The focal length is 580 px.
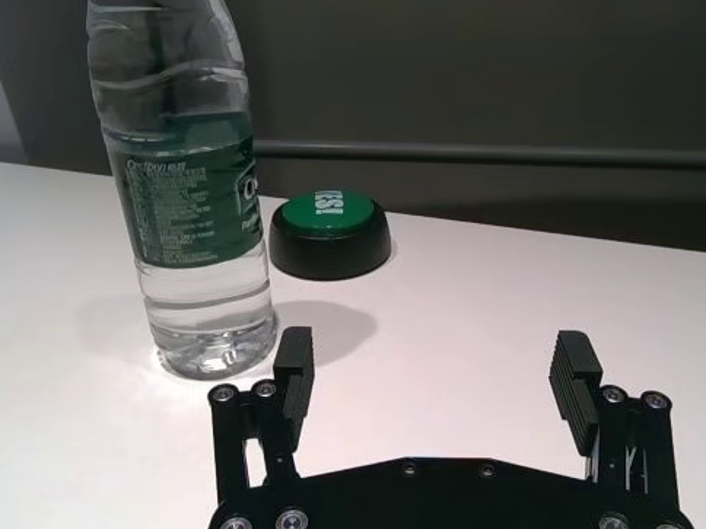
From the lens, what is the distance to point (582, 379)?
5.81 inches

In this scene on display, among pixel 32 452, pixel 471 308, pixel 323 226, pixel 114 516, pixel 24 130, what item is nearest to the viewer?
pixel 114 516

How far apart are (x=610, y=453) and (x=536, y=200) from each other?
86.3cm

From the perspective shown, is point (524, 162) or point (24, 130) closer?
point (24, 130)

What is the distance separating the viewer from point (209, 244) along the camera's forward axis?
261mm

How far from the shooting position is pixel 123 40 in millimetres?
220

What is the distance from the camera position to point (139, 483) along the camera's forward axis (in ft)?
0.80

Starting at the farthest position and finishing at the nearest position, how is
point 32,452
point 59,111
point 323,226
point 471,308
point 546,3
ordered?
point 546,3 > point 59,111 > point 323,226 > point 471,308 > point 32,452

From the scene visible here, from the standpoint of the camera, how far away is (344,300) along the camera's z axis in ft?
1.18

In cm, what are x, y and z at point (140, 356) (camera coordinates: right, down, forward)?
(-11.5, 5.0, 31.9)

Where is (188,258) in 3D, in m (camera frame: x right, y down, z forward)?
(-0.072, -0.002, 0.260)

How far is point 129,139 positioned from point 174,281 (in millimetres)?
66

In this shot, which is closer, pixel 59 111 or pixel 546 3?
pixel 59 111

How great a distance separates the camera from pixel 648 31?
2.536 feet

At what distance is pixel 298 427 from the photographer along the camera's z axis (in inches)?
5.97

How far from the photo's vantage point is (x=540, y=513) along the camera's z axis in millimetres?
99

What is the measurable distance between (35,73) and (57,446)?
20.13 inches

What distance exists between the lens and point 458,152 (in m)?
0.71

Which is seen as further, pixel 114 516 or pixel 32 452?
pixel 32 452

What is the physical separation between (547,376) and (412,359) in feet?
0.23

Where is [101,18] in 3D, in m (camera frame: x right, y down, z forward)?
(-0.093, -0.091, 0.220)

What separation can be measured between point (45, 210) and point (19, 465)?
0.971ft
